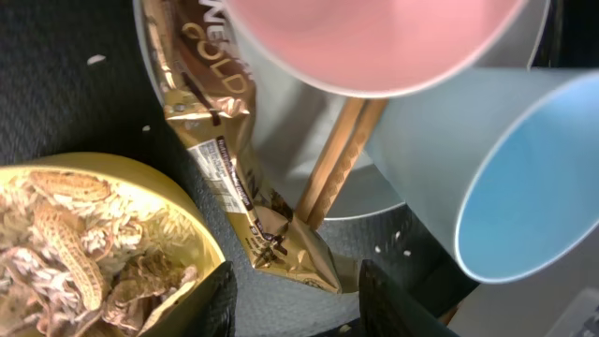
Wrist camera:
Less than 300 millimetres between the lens and point (399, 256)? -> Yep.
Checking: how far is point (189, 122) from point (247, 260)? A rough figure will do. Write numbers in words. -> One hundred seven millimetres.
From this vantage point, how far off is point (474, 256)? A rough figure will do. Write numbers in words. -> One hundred twelve millimetres.
How far would I have to move to get from point (261, 201) to point (238, 163) in a straight line? A rough figure will do. Write numbers in words. -> Nineteen millimetres.
How far off is point (474, 256) from point (399, 256)? A rough figure will do. Write numbers in words. -> One hundred thirteen millimetres.
How far is point (238, 163) from where the picture was taken? A rough figure will do. Write numbers in words. -> One hundred fourteen millimetres.
